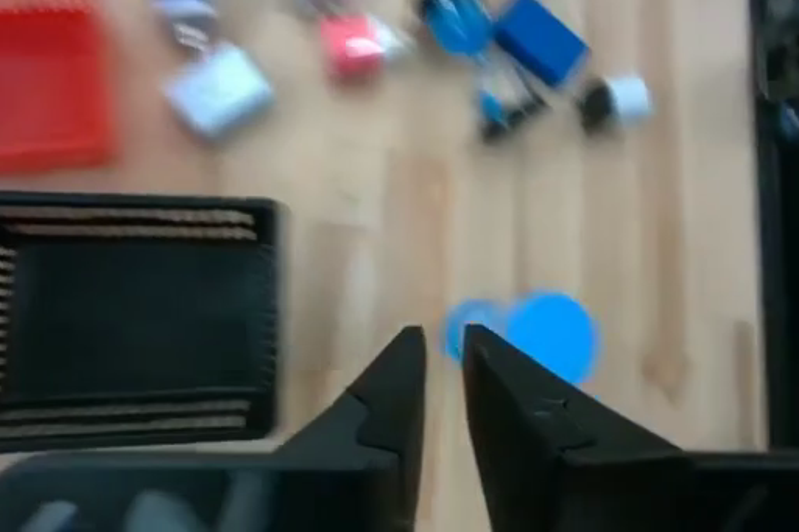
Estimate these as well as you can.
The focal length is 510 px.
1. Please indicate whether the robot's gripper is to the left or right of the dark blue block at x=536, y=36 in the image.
Left
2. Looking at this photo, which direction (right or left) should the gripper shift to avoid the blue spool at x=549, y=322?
Left
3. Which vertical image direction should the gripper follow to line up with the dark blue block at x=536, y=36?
Up
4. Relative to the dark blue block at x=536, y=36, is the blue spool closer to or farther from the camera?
Closer
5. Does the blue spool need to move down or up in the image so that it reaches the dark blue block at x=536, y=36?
Up
